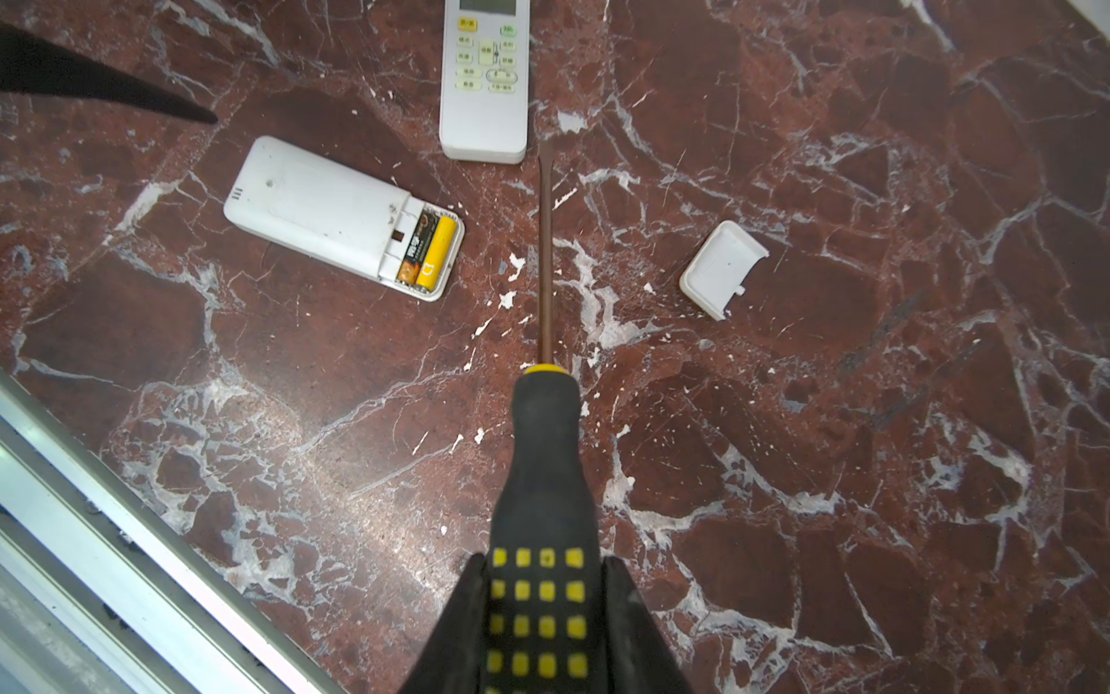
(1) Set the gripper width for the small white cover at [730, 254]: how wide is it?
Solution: 3.6 cm
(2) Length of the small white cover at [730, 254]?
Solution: 6.0 cm
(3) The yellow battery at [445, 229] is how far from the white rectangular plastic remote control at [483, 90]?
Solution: 8.7 cm
